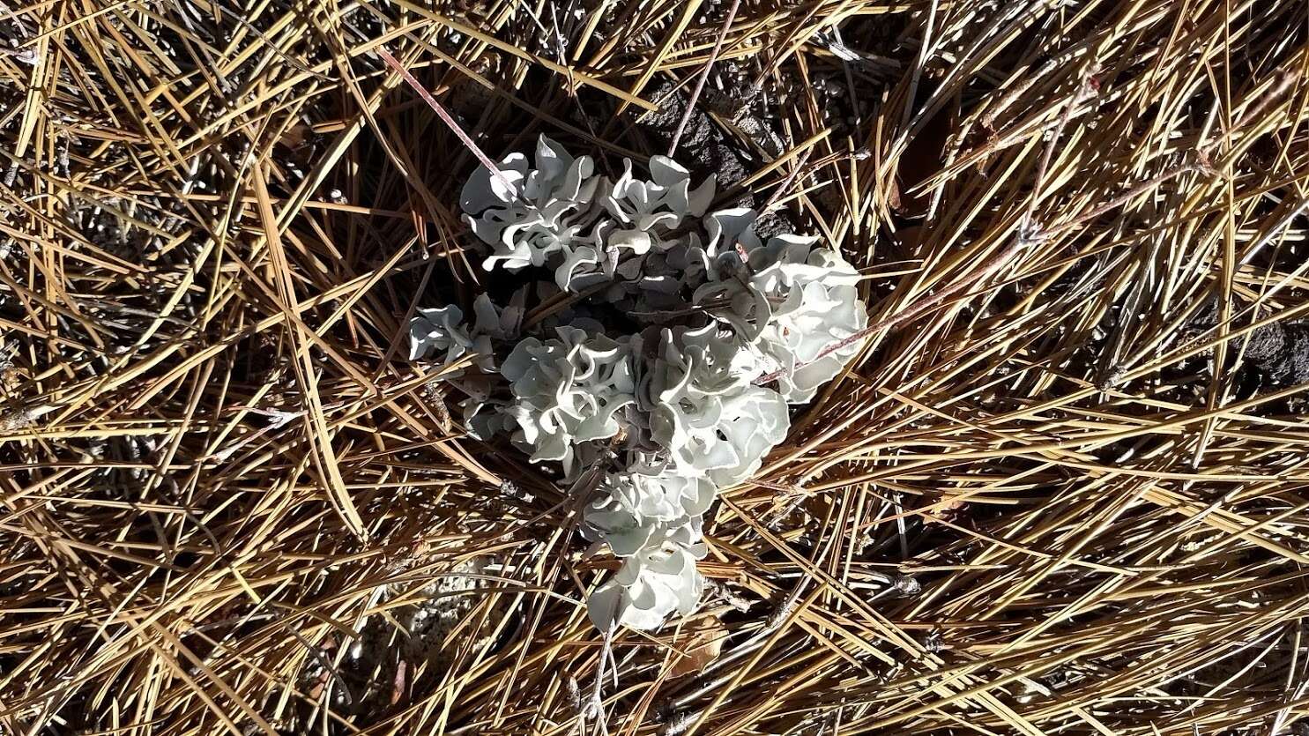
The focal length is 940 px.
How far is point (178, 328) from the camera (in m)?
0.353
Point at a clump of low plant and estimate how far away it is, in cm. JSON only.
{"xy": [642, 353], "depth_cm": 32.4}
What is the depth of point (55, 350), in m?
0.351
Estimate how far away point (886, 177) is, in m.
0.362
